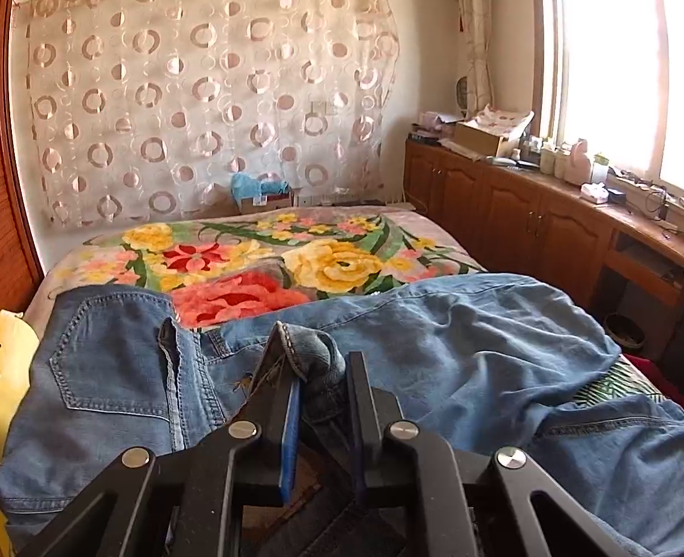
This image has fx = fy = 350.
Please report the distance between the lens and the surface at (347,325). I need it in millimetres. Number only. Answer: 383
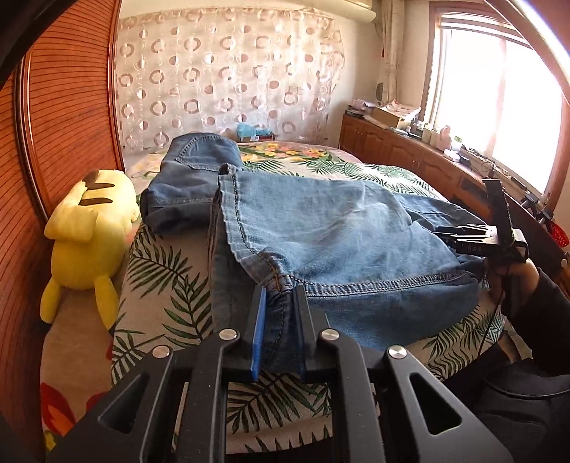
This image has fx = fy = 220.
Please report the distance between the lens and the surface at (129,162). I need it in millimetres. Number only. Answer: 1750
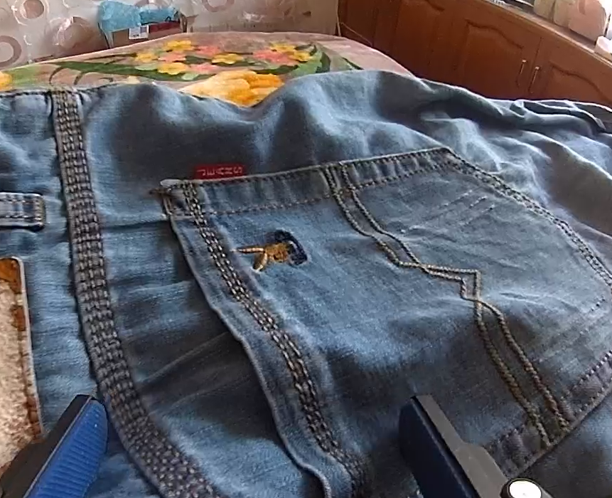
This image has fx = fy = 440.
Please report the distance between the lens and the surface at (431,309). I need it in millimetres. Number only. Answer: 137
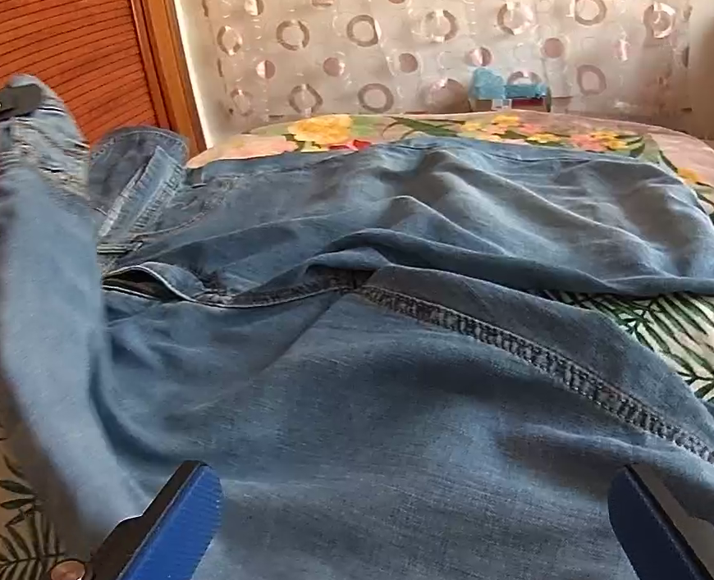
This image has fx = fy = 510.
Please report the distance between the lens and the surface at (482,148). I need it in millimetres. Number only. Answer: 460
